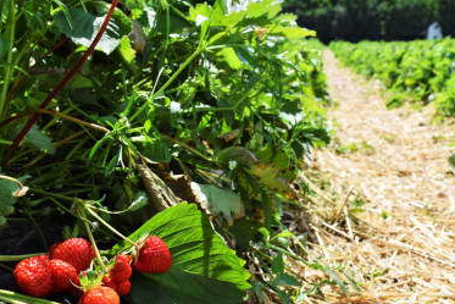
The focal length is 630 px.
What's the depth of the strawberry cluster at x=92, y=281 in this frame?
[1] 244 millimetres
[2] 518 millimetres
2

